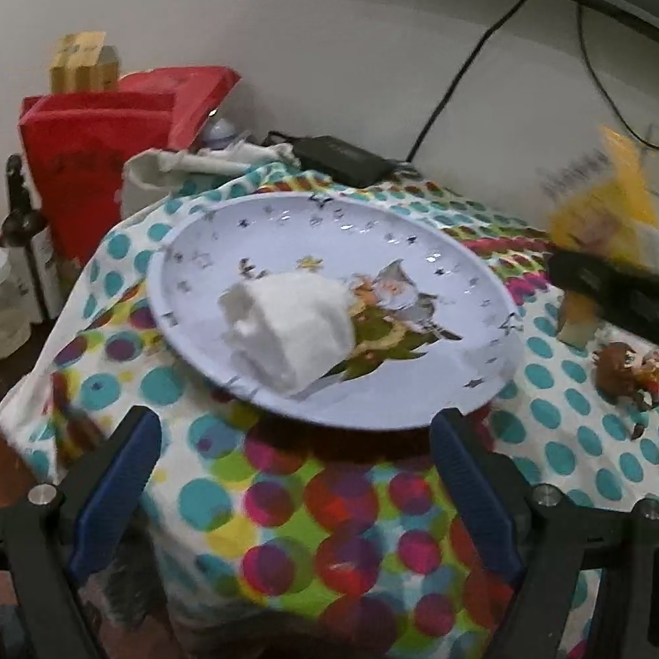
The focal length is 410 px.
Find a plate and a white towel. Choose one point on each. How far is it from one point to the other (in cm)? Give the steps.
Plate: pixel (439, 340), depth ≈ 26.5 cm
White towel: pixel (291, 325), depth ≈ 20.1 cm
Difference in the image plane ≈ 10.1 cm
Depth difference = 26.5 − 20.1 = 6.4 cm
Total distance = √(difference in the image plane² + depth difference²) = √(10.1² + 6.4²) = 12.0 cm
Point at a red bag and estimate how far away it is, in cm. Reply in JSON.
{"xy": [81, 139], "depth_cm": 35.6}
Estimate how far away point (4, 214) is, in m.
1.145
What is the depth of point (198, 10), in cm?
52.9
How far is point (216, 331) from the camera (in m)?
0.243
